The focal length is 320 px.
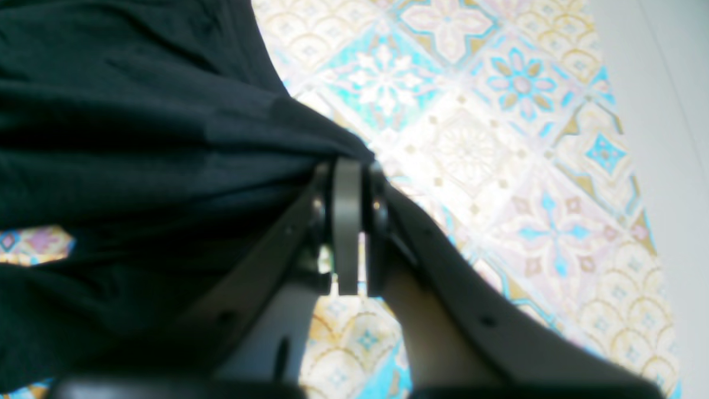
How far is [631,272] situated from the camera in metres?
0.242

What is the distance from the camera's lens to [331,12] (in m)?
0.279

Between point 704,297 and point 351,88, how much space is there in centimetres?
31.8

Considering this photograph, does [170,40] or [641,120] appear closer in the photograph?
[170,40]

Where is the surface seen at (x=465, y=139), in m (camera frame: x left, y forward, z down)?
(-0.089, 0.259, -0.048)

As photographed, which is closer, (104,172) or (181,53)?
(104,172)

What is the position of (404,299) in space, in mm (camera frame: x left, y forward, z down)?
(-13, 85, 26)

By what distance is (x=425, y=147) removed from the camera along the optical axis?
0.253 metres

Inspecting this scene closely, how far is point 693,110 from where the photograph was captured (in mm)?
298

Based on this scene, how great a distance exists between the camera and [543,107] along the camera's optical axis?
277 millimetres

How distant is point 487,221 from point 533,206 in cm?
4.1

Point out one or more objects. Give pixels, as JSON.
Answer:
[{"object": "cloth", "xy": [124, 134]}]

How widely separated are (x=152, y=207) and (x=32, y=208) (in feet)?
0.228

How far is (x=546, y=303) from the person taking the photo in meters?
0.228

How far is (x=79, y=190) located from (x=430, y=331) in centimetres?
20.9

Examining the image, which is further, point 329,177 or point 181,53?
point 181,53

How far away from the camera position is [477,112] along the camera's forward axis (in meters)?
0.268

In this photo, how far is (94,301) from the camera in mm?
177
